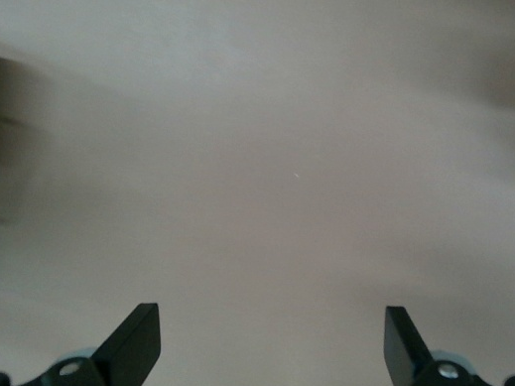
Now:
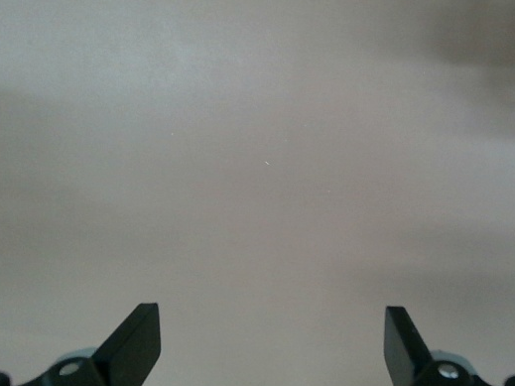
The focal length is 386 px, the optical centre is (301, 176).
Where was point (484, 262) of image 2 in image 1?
[495, 306]
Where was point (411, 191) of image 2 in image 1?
[434, 225]
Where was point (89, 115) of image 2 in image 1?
[131, 102]
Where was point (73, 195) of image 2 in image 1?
[104, 177]
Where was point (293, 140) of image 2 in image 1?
[325, 157]
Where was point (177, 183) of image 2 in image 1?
[205, 181]
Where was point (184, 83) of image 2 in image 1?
[228, 86]
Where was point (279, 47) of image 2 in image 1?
[326, 64]
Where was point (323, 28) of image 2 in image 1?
[373, 52]
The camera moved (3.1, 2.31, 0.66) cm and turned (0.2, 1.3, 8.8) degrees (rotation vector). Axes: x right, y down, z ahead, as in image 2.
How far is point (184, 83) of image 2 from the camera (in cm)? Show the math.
Same point in image 1: (228, 86)
Lens distortion: small
With the camera's turn undone = (228, 86) rotated by (-0.2, -1.3, -8.8) degrees = (206, 100)
Shift in x = 206 − 184 = 22 px
Pixels from centre = 206 − 301 = -95 px
Depth = (focal length × move right − pixels from centre × move ahead) / shift = (386 × 3.1 − (-95) × 0.66) / 22 = (1196.6 − (-62.7)) / 22 = 1259.3 / 22 = 57.2 cm
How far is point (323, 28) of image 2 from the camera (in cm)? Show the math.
Same point in image 1: (373, 52)
Lens distortion: small
With the camera's turn undone = (373, 52) rotated by (-0.2, -1.3, -8.8) degrees = (344, 45)
Shift in x = 344 − 323 = 21 px
Pixels from centre = 344 − 301 = 43 px
Depth = (focal length × move right − pixels from centre × move ahead) / shift = (386 × 3.1 − 43 × 0.66) / 21 = (1196.6 − 28.38) / 21 = 1168.22 / 21 = 55.6 cm
